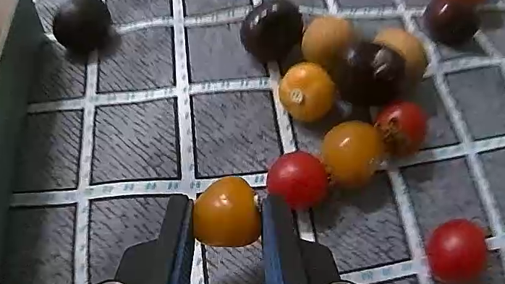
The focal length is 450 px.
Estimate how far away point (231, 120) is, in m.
0.176
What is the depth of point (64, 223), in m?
0.147
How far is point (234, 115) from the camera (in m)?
0.177
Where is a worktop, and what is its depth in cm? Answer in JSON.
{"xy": [137, 120], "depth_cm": 17.5}
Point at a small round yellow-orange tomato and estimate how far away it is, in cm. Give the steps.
Location: (226, 211)
Opposite edges: (226, 176), (226, 247)
Size in pixels = 247 − 176 = 71 px
Real size ≈ 2.0 cm
Distance = focal length × real size / size in pixels = 450 × 2.0 / 71 = 12.7 cm
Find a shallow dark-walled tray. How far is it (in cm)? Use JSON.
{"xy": [6, 61], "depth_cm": 15.6}
